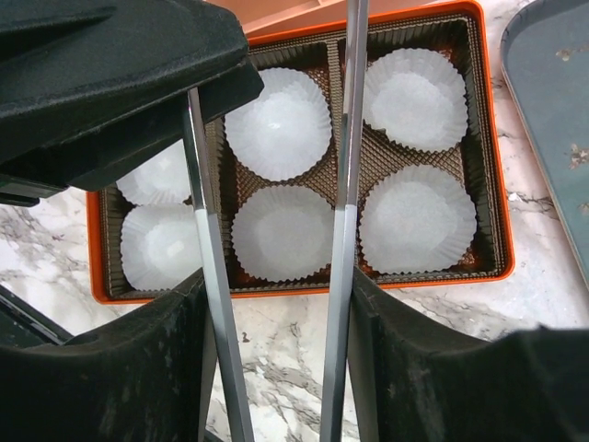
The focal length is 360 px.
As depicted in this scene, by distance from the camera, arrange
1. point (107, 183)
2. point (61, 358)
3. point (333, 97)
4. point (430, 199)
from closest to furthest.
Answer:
point (61, 358)
point (107, 183)
point (333, 97)
point (430, 199)

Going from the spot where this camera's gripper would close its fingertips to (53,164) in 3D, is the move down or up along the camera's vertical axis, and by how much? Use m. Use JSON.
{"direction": "up", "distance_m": 0.041}

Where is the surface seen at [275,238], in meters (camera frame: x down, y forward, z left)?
(0.013, 0.319, 0.019)

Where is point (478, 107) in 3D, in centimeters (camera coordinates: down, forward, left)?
(-8.5, 26.0, -13.2)

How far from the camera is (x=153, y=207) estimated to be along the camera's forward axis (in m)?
0.328

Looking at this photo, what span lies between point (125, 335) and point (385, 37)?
284 mm

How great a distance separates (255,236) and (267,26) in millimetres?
175

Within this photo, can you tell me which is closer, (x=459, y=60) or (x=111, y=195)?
(x=459, y=60)

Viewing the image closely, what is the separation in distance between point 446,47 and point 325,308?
9.34 inches

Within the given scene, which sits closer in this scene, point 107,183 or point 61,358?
point 61,358

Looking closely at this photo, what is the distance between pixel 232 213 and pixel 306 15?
0.565 ft

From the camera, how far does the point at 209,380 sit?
0.108 metres

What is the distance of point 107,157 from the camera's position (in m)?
0.127

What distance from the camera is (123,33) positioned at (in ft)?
0.319

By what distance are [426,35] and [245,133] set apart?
6.58 inches

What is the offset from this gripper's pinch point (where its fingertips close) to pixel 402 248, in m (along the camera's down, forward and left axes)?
(0.001, 0.151, -0.093)

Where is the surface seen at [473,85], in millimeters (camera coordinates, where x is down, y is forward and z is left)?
(-102, 263, -130)

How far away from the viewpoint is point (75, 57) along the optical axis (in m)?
0.095

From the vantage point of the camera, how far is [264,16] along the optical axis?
30.9cm

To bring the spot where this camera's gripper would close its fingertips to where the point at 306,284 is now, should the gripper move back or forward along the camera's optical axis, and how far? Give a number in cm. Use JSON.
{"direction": "forward", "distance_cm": 12.3}

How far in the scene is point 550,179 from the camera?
0.285 meters

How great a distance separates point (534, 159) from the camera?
29.2 centimetres

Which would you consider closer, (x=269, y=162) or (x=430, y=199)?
(x=430, y=199)

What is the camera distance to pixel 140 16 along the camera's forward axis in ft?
0.323

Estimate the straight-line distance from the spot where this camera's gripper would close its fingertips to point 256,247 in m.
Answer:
0.171

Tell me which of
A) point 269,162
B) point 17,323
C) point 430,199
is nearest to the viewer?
point 430,199

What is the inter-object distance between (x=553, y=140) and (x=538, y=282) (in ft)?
0.375
